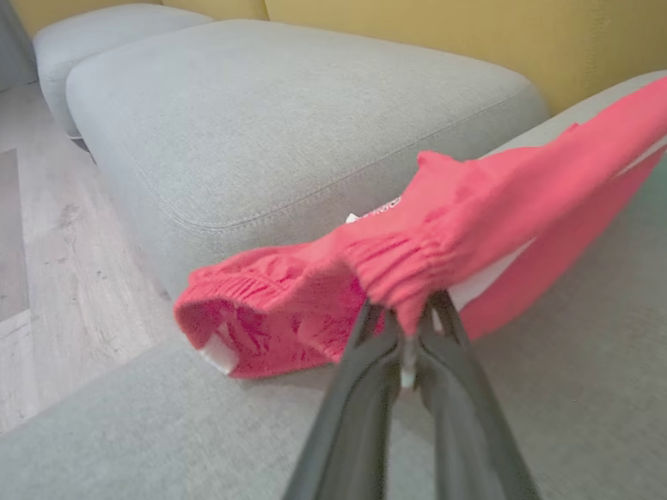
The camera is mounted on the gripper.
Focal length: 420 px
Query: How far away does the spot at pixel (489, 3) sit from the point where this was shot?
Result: roughly 0.639 meters
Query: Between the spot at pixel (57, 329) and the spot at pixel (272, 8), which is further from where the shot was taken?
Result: the spot at pixel (272, 8)
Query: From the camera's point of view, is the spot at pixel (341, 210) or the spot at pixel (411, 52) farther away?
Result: the spot at pixel (411, 52)
